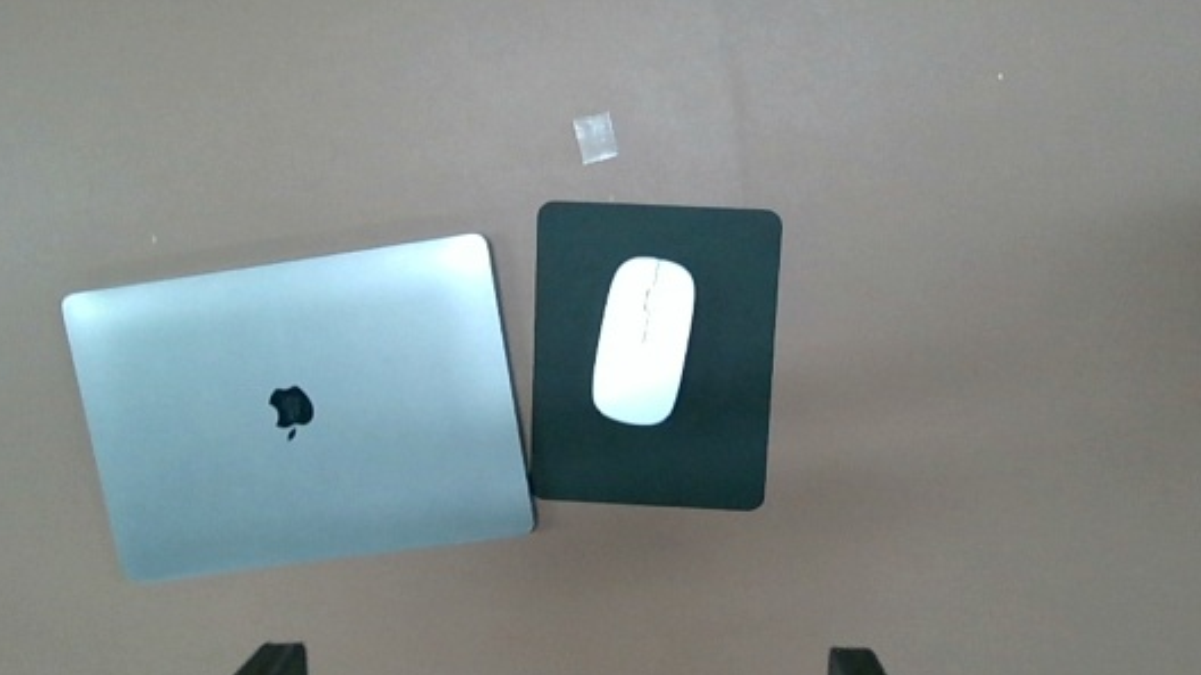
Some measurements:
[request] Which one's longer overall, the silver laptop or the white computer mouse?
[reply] silver laptop
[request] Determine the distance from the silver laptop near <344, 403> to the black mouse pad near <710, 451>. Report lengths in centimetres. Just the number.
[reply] 25.3
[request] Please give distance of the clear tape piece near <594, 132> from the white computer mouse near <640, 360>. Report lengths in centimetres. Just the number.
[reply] 15.4
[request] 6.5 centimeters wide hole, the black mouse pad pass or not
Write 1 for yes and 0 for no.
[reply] 0
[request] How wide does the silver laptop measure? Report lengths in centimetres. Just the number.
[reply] 20.7
